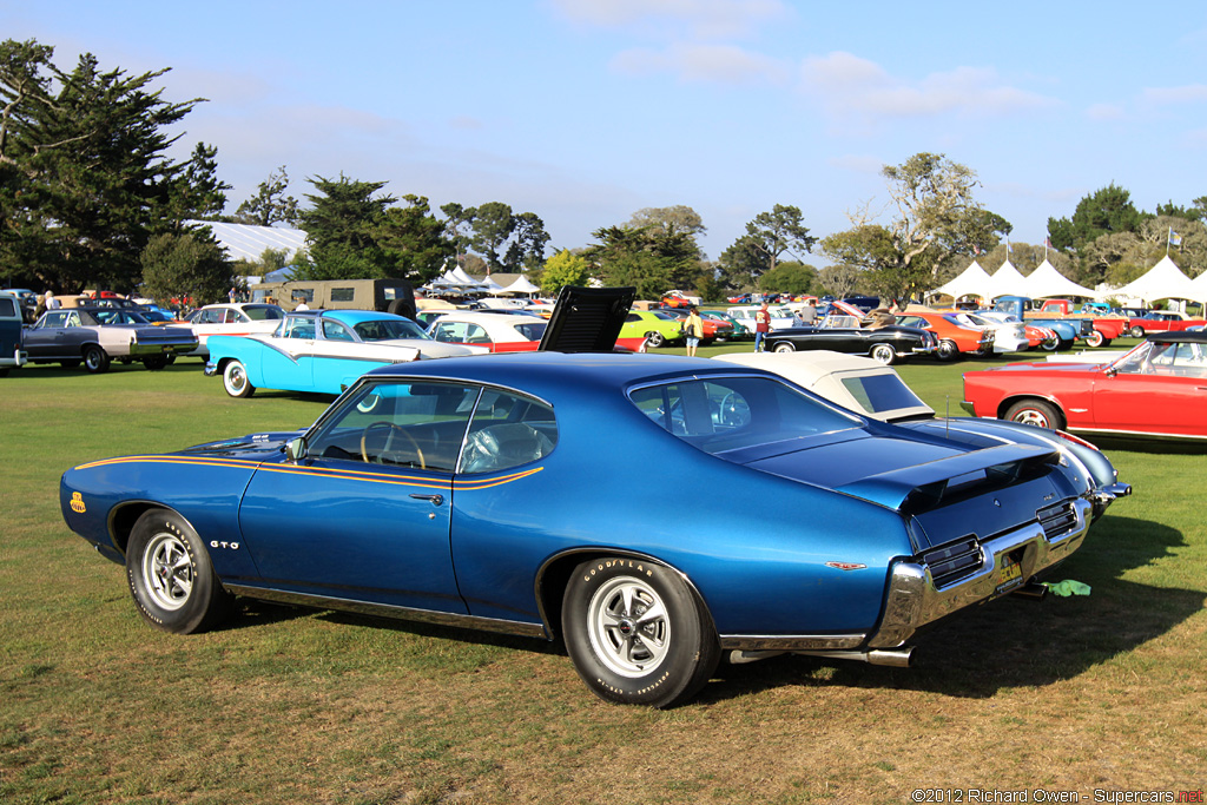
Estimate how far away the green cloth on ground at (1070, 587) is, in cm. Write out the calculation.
Edge pixels: (1047, 588), (1090, 587)
Real span ≈ 18.9 cm
Apparent span = √((1090 − 1047)² + (588 − 587)²) = 43 px
Focal length ≈ 1080 px
Depth = focal length × real span / apparent span = 1080 × 18.9 / 43 = 474.7 cm
